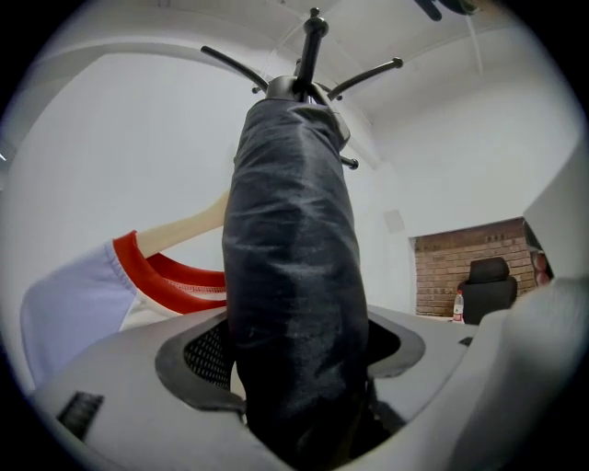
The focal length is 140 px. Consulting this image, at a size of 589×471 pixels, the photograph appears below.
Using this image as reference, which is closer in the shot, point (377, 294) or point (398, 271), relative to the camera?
point (377, 294)

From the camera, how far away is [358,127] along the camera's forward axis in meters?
1.16

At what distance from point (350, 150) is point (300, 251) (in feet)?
4.19

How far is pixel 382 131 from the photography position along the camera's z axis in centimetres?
139.4

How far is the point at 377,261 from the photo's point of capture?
3.054 feet

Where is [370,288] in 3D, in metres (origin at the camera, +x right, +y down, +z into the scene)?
(0.494, 0.347, 0.812)

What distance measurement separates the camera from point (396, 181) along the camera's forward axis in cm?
118.6

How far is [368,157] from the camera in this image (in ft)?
3.79

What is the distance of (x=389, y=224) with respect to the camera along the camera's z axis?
46.17 inches

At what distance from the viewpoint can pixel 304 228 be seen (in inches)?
2.78

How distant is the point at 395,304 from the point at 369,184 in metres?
1.11

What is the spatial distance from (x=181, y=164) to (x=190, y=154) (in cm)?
4.7

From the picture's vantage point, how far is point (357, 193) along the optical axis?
36.07 inches

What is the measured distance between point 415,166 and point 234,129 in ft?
5.50

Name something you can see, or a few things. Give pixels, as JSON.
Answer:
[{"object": "black desk chair", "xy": [488, 275]}]

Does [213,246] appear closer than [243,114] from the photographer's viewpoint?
Yes

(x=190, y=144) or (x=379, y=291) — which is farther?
(x=379, y=291)

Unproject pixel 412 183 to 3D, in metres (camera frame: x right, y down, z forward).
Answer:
(1.201, -0.532, 1.117)
